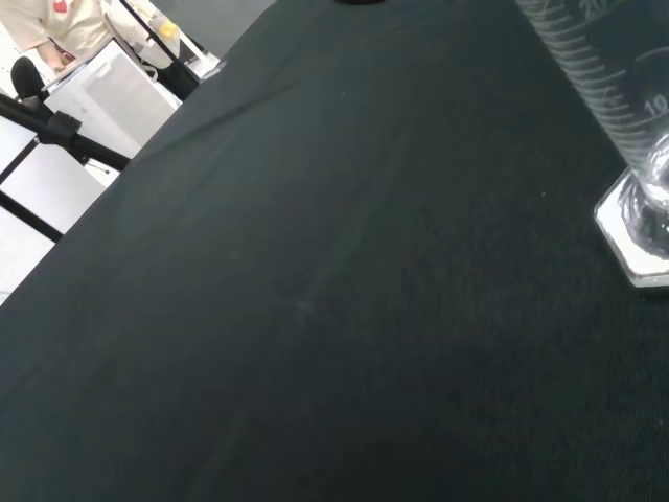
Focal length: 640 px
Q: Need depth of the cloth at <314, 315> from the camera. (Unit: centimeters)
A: Approx. 26.2 cm
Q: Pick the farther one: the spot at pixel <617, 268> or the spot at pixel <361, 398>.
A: The spot at pixel <361, 398>
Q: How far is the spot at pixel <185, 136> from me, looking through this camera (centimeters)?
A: Approx. 65.5 cm
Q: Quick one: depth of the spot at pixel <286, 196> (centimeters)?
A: Approx. 37.3 cm
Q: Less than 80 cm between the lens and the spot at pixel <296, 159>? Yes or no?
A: Yes
